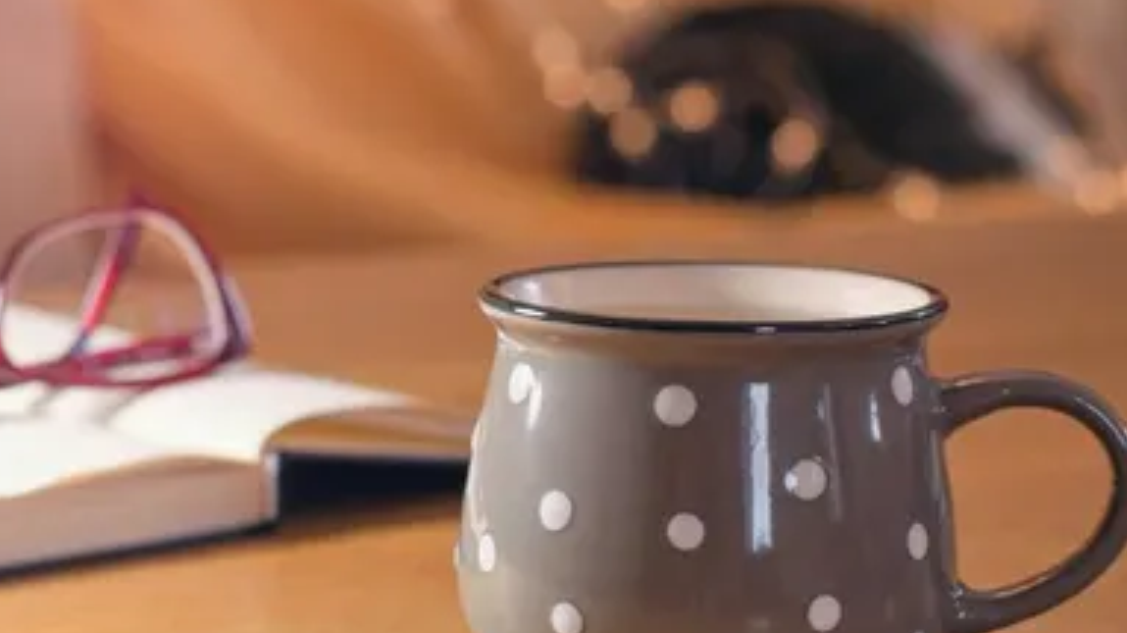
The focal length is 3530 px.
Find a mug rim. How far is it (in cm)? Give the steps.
Location: (713, 325)
Edge pixels: (478, 295), (943, 307)
Span in pixels = sqrt((943 - 478)**2 + (307 - 295)**2) = 465 px
True span ~ 8.4 cm
Depth = focal length * true span / span in pixels = 3530 * 8.4 / 465 = 63.8 cm
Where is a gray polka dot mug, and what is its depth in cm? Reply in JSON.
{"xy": [734, 493], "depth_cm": 61.3}
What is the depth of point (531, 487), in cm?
62.5
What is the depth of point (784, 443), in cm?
61.5
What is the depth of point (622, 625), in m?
0.614
